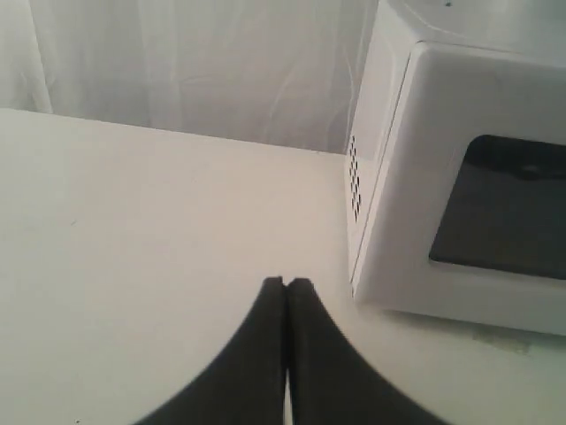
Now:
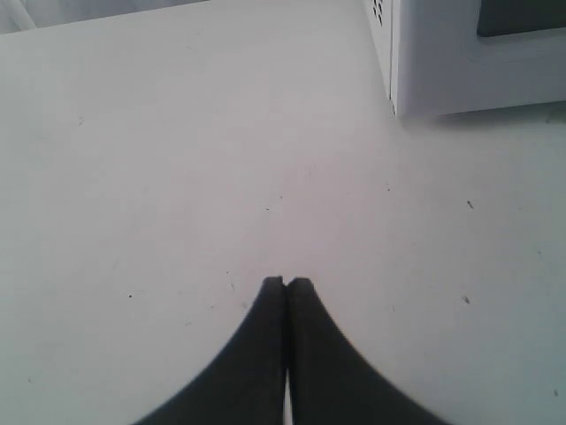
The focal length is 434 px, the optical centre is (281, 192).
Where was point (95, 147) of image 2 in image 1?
[80, 251]
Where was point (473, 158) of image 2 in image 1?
[411, 354]
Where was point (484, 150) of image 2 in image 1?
[421, 348]
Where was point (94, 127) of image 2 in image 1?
[83, 231]
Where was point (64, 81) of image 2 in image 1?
[66, 175]
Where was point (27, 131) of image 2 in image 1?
[19, 217]
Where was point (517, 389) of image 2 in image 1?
out of view
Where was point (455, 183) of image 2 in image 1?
[393, 375]
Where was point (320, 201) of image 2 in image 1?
hidden
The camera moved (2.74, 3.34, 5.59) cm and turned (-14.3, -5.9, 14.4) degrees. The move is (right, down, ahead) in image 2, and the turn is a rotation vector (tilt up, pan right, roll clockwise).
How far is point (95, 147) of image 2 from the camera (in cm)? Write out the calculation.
Match in image 1: (80, 251)
Lens distortion: small
With the camera's turn undone = (80, 251) rotated by (14.3, 5.9, -14.4) degrees = (141, 183)
Parallax in x = 141 - 95 = 46 px
Pixels from centre = 141 - 281 = -140 px
Depth = (focal length × move right - pixels from centre × move ahead) / parallax = (434 × 2.74 - (-140) × 5.59) / 46 = (1189.16 - (-782.6)) / 46 = 1971.76 / 46 = 42.9 cm
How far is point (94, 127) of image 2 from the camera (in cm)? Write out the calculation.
Match in image 1: (83, 231)
Lens distortion: small
With the camera's turn undone = (83, 231) rotated by (14.3, 5.9, -14.4) degrees = (137, 165)
Parallax in x = 137 - 94 = 43 px
Pixels from centre = 137 - 281 = -144 px
Depth = (focal length × move right - pixels from centre × move ahead) / parallax = (434 × 2.74 - (-144) × 5.59) / 43 = (1189.16 - (-804.96)) / 43 = 1994.12 / 43 = 46.4 cm
